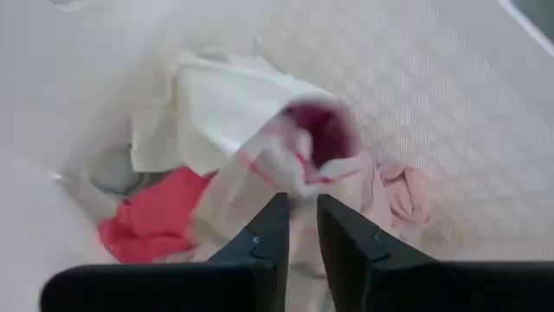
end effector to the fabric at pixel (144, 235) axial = 0.10m.
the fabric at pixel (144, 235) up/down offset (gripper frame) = Down 0.09m.
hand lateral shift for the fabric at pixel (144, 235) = Left 0.13m.
